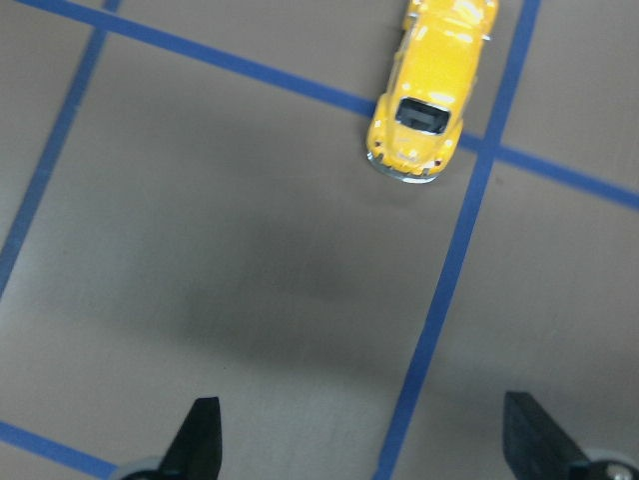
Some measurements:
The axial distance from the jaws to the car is 107 millimetres.
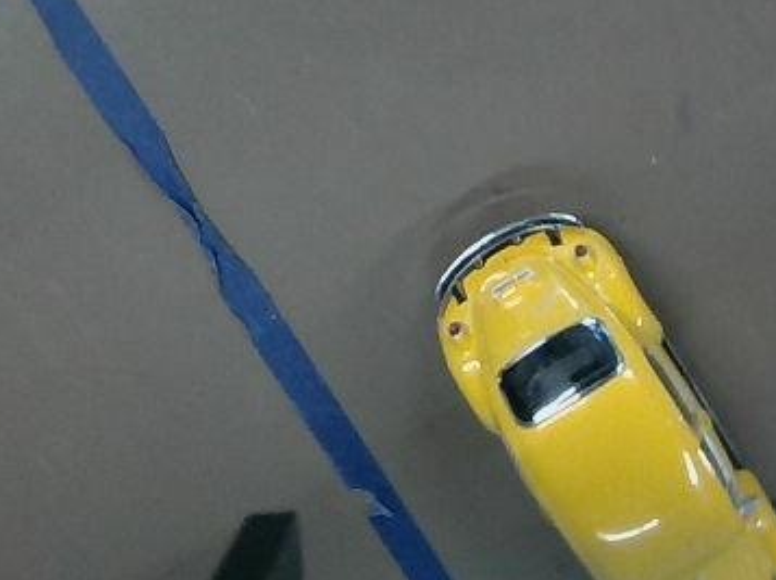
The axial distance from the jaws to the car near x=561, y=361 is 63 millimetres.
